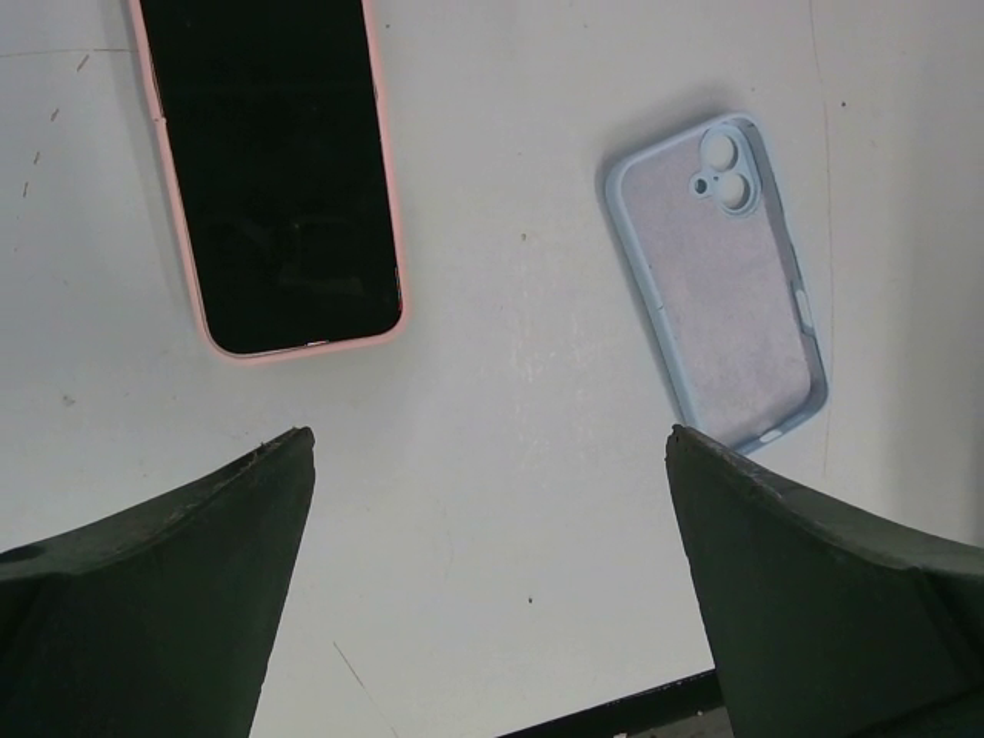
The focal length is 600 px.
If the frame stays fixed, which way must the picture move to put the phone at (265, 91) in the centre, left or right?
Right
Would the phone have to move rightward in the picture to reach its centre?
Yes
